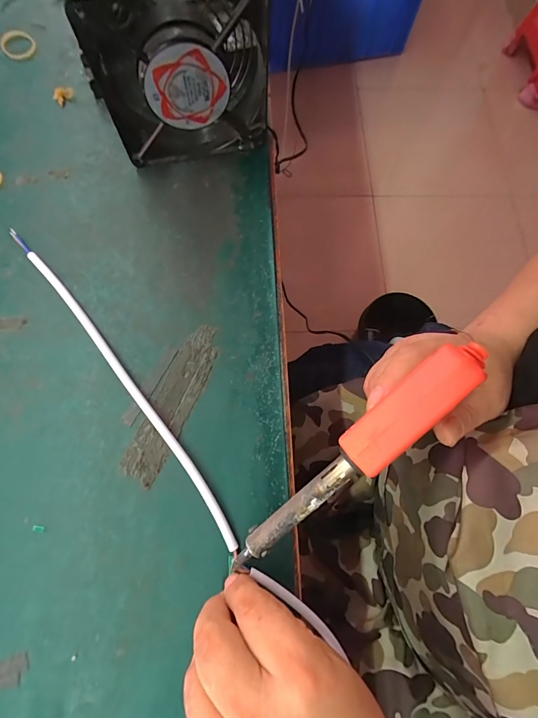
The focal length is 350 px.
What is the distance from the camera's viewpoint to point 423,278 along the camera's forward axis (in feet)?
4.86

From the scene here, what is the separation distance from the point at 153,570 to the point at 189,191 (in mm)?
296

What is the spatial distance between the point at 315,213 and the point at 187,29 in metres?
1.05

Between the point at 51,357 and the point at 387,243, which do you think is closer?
the point at 51,357

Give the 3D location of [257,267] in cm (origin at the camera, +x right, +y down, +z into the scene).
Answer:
(-0.9, -7.6, 28.8)

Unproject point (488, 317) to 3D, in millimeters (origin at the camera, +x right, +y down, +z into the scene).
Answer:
(189, -35, 299)

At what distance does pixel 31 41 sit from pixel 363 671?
0.70 meters

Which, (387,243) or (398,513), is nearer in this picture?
(398,513)

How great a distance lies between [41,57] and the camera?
1.099ft

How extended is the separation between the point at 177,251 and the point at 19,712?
12.53 inches

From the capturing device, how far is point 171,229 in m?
0.29

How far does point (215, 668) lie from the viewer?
159mm

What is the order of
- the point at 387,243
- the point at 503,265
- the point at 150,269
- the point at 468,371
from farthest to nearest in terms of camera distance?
the point at 503,265
the point at 387,243
the point at 150,269
the point at 468,371

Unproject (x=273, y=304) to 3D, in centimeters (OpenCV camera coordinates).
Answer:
(0.3, -4.4, 27.9)

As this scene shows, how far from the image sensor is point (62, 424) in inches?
9.85

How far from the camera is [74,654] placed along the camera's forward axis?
0.21 meters

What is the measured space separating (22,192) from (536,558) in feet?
1.53

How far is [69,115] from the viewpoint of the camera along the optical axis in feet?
1.07

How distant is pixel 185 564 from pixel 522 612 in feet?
0.70

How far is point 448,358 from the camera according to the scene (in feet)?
0.58

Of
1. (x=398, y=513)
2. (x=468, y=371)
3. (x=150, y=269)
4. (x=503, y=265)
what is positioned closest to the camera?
(x=468, y=371)

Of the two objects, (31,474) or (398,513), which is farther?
(398,513)

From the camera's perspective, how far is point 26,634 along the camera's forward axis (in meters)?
0.21
